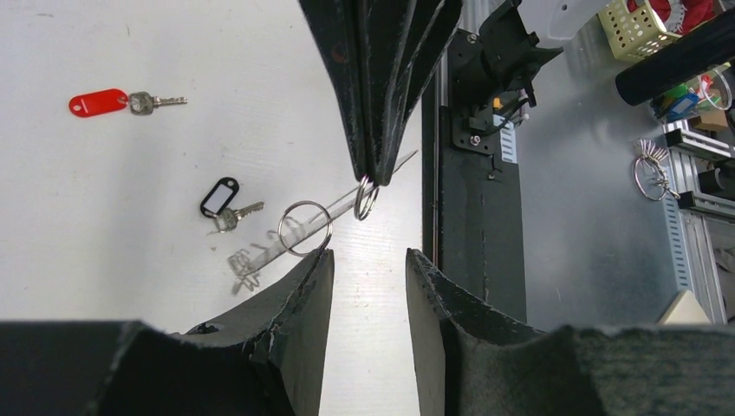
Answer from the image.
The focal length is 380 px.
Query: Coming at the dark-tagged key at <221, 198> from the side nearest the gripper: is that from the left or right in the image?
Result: right
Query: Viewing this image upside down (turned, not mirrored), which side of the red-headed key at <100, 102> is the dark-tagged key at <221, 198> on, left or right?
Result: left
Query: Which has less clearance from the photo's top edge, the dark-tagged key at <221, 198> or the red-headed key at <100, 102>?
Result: the red-headed key
